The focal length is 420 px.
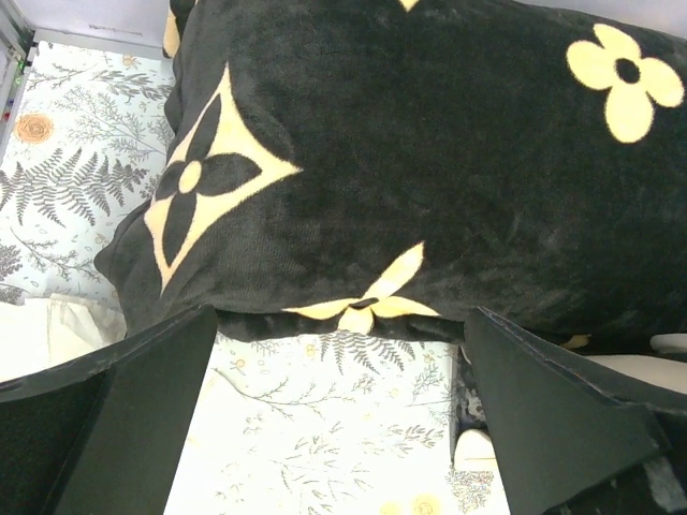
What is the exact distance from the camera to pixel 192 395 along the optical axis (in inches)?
5.23

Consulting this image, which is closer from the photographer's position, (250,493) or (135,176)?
(250,493)

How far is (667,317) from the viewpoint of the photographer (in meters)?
0.38

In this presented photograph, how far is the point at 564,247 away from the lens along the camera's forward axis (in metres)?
0.33

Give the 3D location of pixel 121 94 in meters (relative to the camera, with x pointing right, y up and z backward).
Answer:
(-0.282, 0.212, -0.519)

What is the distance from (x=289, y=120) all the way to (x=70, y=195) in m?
0.33

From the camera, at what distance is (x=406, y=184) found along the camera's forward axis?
0.980ft

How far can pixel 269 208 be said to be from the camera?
0.29 meters

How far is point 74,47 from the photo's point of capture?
525 millimetres

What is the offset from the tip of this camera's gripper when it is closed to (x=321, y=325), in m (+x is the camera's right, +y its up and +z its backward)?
(-0.020, -0.040, -0.247)

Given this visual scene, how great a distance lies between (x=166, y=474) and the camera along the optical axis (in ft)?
0.38

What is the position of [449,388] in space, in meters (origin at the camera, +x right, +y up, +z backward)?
(0.121, -0.148, -0.492)

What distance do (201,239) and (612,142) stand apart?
1.047 feet

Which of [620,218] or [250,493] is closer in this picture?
[620,218]

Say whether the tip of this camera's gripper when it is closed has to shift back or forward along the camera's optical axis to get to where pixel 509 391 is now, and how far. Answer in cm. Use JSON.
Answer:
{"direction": "back", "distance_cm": 3.8}

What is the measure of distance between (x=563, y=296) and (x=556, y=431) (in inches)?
12.33

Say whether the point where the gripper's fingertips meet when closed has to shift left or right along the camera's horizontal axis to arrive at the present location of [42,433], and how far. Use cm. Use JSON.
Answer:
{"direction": "left", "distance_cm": 4.7}

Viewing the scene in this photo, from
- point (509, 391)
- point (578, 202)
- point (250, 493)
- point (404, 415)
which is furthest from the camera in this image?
point (404, 415)

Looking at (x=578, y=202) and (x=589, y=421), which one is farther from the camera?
(x=578, y=202)

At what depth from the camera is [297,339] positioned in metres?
0.48

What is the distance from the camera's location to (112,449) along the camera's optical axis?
88mm

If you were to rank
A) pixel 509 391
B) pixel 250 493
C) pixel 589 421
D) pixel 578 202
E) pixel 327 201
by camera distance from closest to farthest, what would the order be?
pixel 589 421, pixel 509 391, pixel 327 201, pixel 578 202, pixel 250 493

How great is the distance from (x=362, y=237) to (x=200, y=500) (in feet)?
1.04

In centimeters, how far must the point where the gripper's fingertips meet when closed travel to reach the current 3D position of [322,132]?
17.7

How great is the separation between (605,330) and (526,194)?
19.4 cm

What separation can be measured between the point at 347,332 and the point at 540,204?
259mm

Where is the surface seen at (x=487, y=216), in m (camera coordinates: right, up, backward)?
(0.107, 0.036, -0.315)
